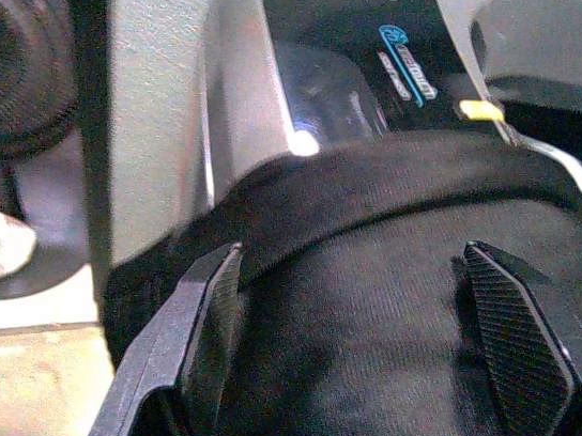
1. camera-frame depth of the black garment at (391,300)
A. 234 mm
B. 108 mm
B
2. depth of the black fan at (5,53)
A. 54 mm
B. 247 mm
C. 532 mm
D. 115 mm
C
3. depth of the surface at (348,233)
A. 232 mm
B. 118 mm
B
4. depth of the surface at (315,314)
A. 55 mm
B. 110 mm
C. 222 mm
B
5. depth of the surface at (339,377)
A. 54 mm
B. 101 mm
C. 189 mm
B
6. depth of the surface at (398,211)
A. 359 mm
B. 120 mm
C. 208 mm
B
